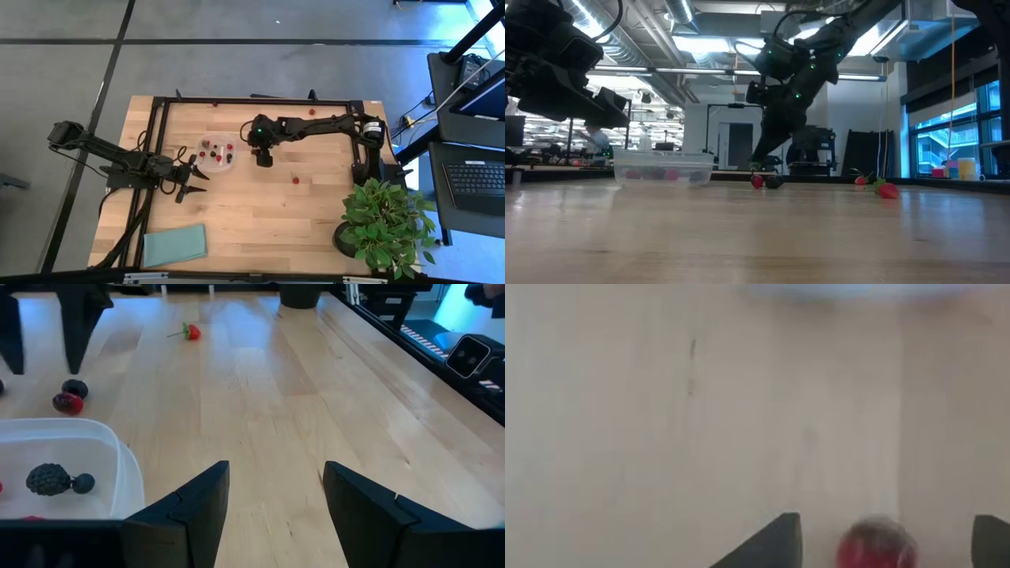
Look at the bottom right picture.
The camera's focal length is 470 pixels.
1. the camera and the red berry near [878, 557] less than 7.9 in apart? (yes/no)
yes
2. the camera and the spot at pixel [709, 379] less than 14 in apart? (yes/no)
yes
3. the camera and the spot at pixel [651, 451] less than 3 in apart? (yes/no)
no
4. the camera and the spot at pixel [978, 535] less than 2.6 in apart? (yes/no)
no
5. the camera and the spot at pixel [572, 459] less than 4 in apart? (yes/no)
no
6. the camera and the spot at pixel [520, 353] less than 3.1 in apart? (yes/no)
no
